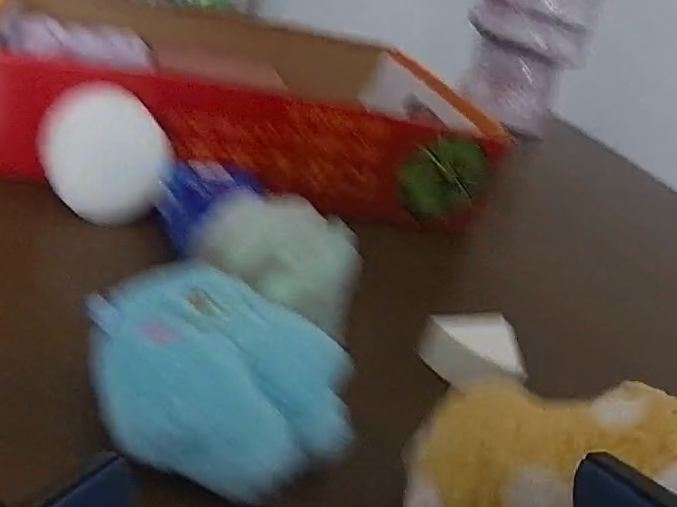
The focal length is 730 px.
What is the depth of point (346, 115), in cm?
40.1
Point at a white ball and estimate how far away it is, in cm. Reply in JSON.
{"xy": [103, 151], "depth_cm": 32.5}
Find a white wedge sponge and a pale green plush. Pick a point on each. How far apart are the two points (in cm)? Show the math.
White wedge sponge: pixel (471, 346), depth ≈ 30.8 cm
Pale green plush: pixel (283, 253), depth ≈ 28.6 cm
Gap across the image ≈ 8.7 cm
Depth gap = 30.8 - 28.6 = 2.2 cm
Total distance = √(gap across the image² + depth gap²) = √(8.7² + 2.2²) = 9.0 cm
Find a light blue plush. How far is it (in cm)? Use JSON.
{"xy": [223, 379], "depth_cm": 21.6}
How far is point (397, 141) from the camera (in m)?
0.423
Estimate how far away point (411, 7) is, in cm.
142.0
